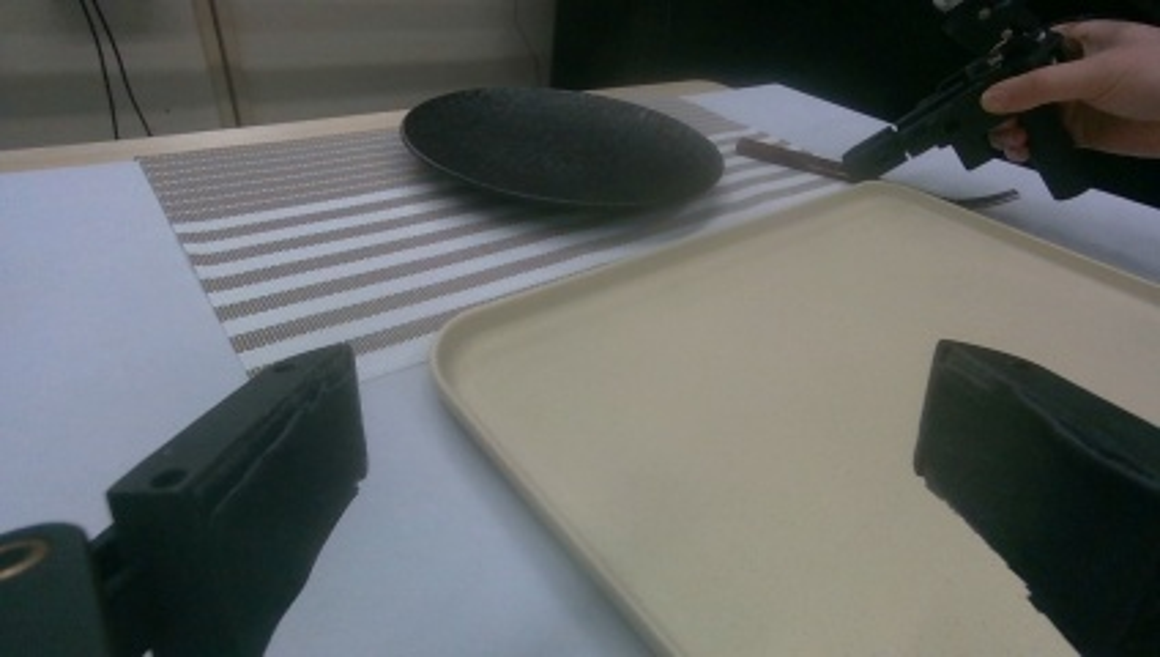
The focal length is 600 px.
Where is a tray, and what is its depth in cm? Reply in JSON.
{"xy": [682, 390], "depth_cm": 23.4}
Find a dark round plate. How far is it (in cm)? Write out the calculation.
Pixel: (543, 143)
Edge pixels: (403, 124), (720, 169)
Size in the image = sqrt((720 - 403)^2 + (169 - 124)^2) = 320 px
Real size ≈ 20.5 cm
Depth = focal length * real size / size in the image = 600 * 20.5 / 320 = 38.4 cm
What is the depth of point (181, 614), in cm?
5.9
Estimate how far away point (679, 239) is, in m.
0.341
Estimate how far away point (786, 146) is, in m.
0.508
